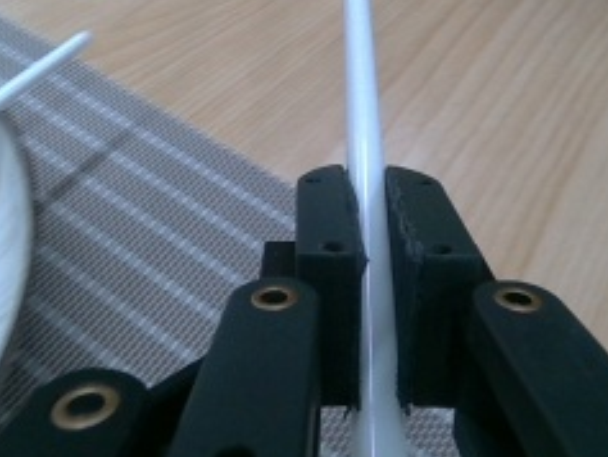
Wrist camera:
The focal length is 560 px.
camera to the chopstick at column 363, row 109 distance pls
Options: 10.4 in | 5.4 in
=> 5.4 in
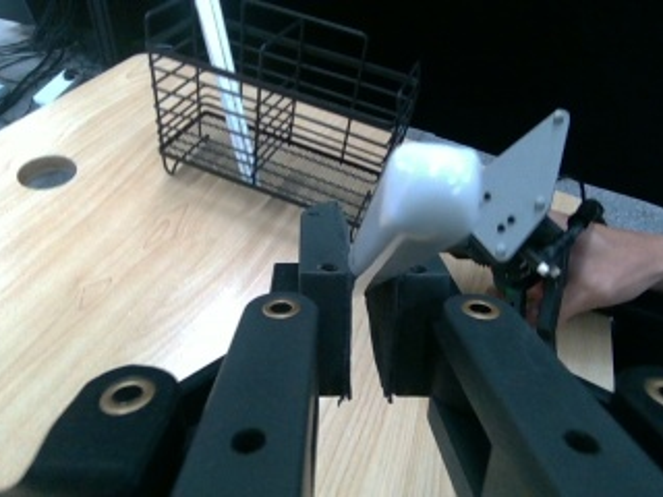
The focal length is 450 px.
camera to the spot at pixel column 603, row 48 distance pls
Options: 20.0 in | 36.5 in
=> 36.5 in
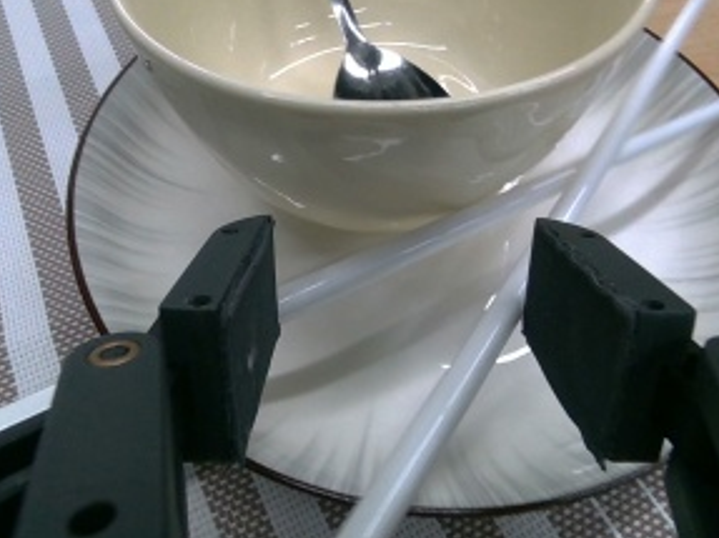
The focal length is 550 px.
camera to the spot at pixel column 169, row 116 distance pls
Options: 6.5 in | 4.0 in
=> 6.5 in
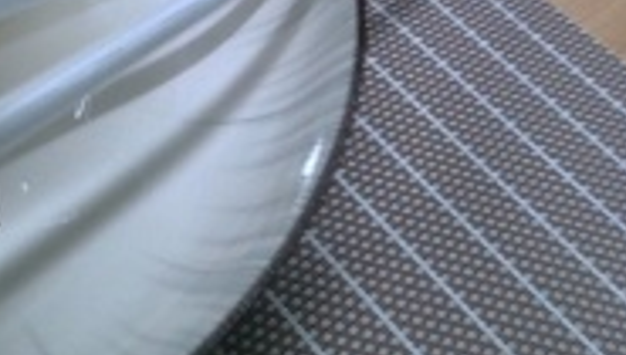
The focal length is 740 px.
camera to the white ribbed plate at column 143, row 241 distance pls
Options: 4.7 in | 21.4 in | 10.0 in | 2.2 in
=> 4.7 in
